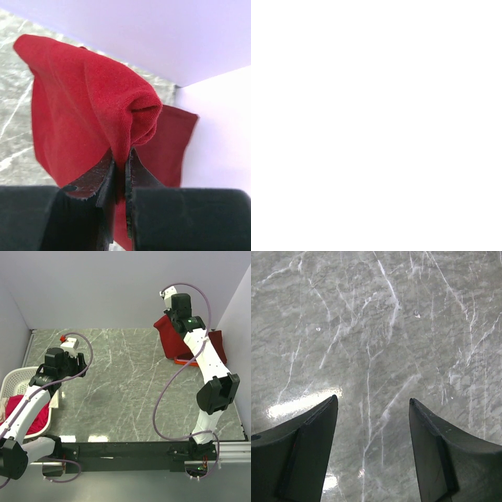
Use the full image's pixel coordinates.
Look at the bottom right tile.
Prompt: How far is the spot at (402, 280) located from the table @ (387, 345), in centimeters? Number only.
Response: 13.1

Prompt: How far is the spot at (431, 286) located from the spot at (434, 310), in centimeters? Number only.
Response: 4.8

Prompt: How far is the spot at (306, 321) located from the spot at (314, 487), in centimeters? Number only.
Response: 29.4

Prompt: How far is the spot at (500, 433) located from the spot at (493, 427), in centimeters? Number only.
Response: 1.7

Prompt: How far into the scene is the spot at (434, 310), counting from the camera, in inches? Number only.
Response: 14.8

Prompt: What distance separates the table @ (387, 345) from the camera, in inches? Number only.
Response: 13.9

